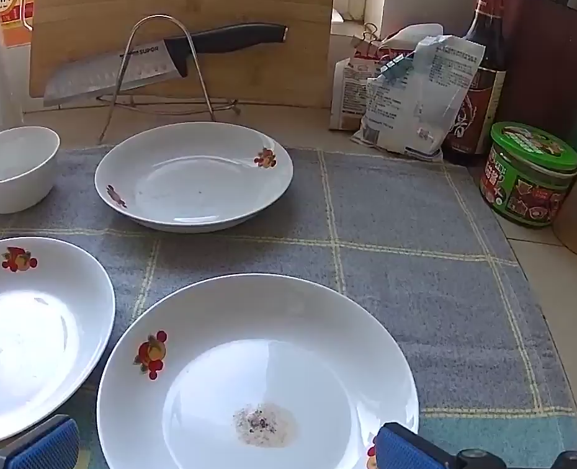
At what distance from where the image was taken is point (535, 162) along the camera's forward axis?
412 mm

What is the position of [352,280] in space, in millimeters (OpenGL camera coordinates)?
(51, -35, -362)

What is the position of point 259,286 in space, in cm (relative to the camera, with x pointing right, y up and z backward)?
(-1.9, -3.5, -30.6)

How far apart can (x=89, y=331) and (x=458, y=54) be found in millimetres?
448

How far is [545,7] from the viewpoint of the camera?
41.8 cm

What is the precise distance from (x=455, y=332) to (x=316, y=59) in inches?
12.41

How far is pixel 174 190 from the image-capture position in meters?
0.430

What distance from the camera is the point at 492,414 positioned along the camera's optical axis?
278mm

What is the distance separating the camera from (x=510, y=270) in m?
0.393

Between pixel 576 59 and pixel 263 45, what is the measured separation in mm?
366

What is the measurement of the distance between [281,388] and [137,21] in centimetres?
42.7

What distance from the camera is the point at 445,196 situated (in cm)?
47.5

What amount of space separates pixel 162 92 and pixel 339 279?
29.9cm

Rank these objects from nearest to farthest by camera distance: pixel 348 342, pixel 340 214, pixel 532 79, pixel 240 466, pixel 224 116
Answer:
pixel 240 466 < pixel 348 342 < pixel 340 214 < pixel 532 79 < pixel 224 116

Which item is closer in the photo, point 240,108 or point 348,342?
point 348,342

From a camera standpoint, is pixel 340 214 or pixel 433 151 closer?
pixel 340 214

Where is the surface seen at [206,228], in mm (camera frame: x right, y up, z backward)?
(-66, 5, -370)

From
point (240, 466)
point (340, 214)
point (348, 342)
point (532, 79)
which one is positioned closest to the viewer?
point (240, 466)

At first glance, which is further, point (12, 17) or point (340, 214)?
point (12, 17)

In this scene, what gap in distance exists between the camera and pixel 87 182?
440mm

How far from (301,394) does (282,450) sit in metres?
0.040

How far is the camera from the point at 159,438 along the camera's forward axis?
0.782 ft

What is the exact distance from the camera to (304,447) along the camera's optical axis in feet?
0.801
